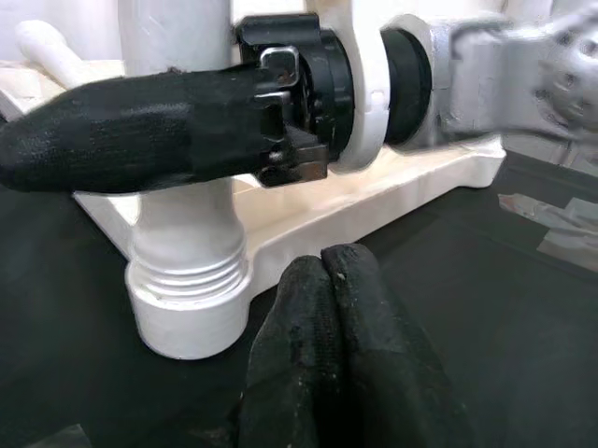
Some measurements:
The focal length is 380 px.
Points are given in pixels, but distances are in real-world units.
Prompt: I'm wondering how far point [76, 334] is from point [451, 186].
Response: It comes to 327 mm.

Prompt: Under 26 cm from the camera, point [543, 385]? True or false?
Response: True

